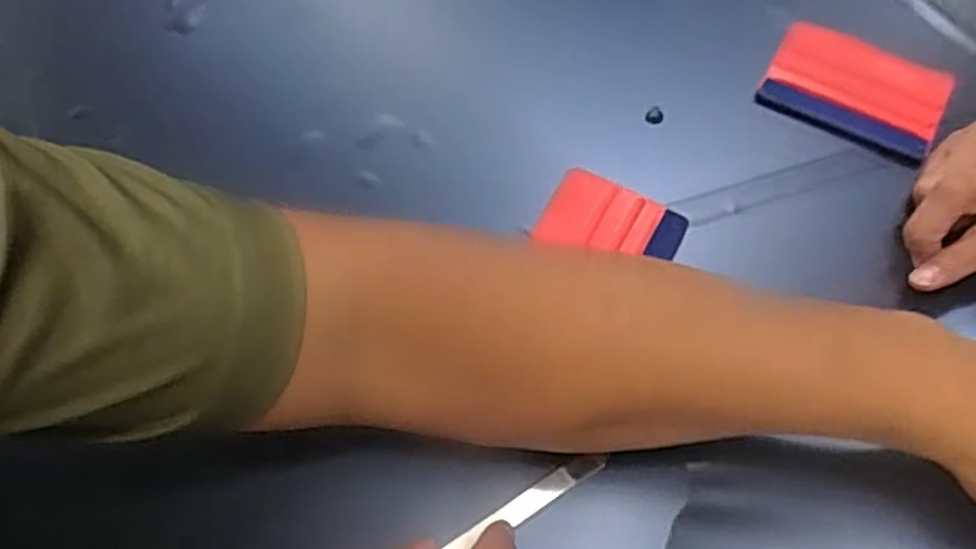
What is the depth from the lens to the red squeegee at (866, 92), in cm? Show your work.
Opposite edges: (772, 56), (940, 123)
Physical size parallel to the image plane ≈ 10.7 cm
Apparent size = √((940 − 772)² + (123 − 56)²) = 181 px
Focal length ≈ 790 px
Distance from the camera = focal length × physical size / apparent size = 790 × 10.7 / 181 = 46.7 cm
